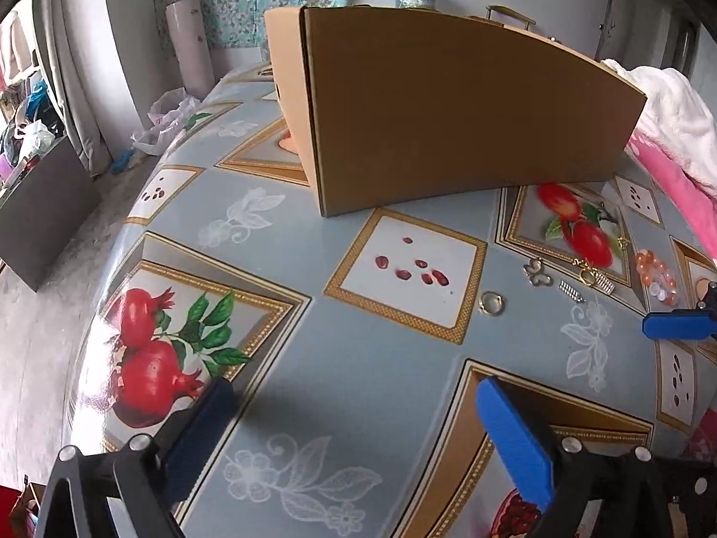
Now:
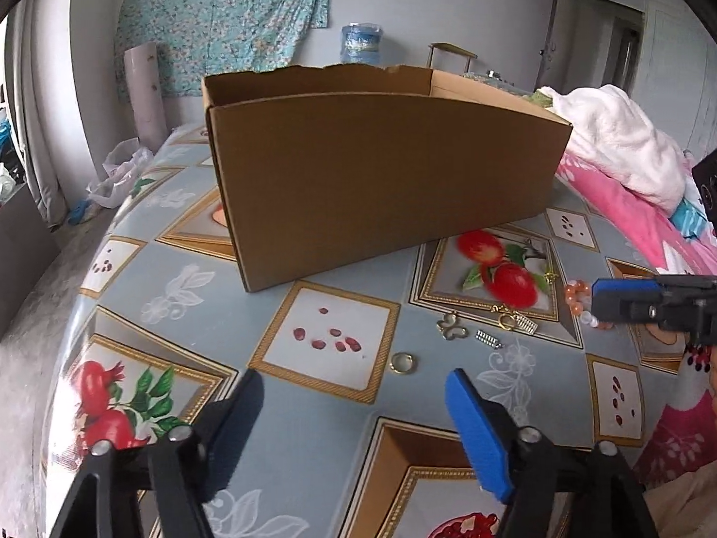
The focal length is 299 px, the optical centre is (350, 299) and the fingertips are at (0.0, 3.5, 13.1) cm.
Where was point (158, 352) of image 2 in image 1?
[217, 277]
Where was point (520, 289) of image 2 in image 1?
[597, 248]
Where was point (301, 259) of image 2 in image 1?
[383, 186]
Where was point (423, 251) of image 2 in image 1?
[505, 194]
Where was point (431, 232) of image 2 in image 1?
[513, 177]
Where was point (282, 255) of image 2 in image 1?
[367, 176]
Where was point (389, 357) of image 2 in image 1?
[478, 295]
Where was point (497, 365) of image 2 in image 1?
[579, 319]
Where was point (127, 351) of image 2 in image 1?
[180, 276]
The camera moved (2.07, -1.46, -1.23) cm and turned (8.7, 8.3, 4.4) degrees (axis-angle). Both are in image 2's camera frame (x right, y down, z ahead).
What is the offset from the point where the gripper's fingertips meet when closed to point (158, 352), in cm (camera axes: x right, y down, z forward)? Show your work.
In image 1: (217, 277)
Lens distortion: too large to triangulate
Depth ≈ 14.0 cm
Right of the camera ≈ -10.7 cm
Down from the camera ≈ 3.0 cm
Offset = (right, down, depth) - fingertips = (-10.7, 3.0, 14.0) - (0.0, 3.5, 13.1) = (-10.7, -0.5, 0.9) cm
Would closing now pinch that exact spot? no
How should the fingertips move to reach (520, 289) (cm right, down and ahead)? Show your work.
In image 1: (597, 248)
Lens distortion: too large to triangulate
Depth ≈ 18.7 cm
Right of the camera ≈ 12.0 cm
Down from the camera ≈ -0.7 cm
Offset = (right, down, depth) - fingertips = (12.0, -0.7, 18.7) - (0.0, 3.5, 13.1) = (12.0, -4.2, 5.6) cm
Would closing now pinch that exact spot? no
